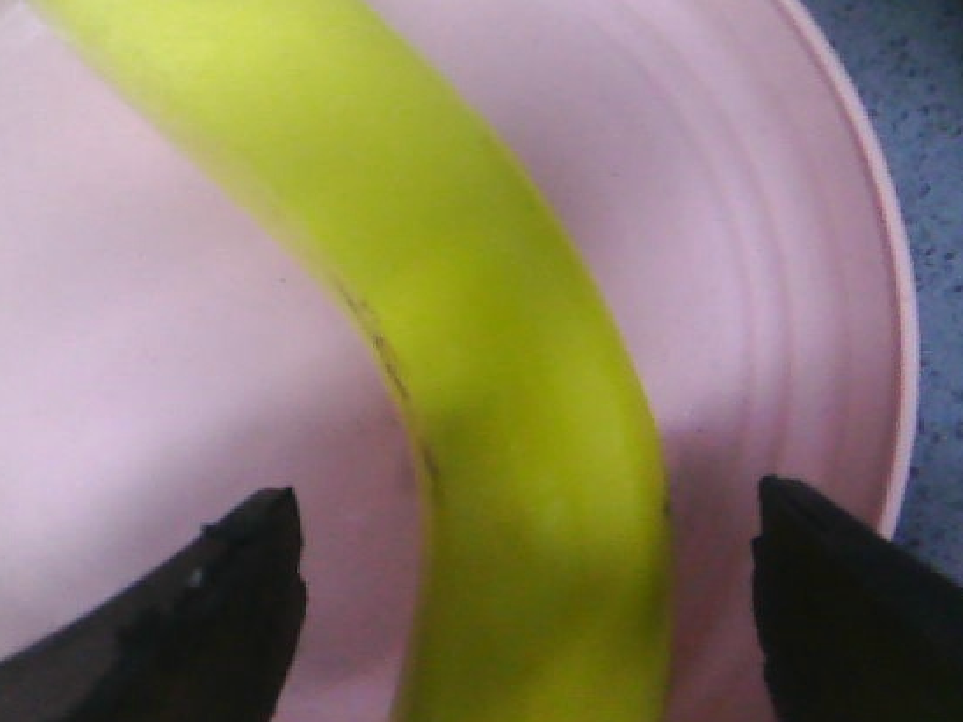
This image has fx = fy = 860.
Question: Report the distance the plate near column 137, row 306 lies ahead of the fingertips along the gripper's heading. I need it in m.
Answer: around 0.047 m

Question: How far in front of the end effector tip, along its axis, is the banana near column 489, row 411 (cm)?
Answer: around 1.7 cm

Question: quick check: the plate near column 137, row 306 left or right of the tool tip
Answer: left

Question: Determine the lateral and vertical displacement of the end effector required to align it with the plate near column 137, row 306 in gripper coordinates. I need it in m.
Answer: left: 0.066 m and up: 0.024 m

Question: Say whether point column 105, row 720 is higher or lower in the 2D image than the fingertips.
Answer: lower

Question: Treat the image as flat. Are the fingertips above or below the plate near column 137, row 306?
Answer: below

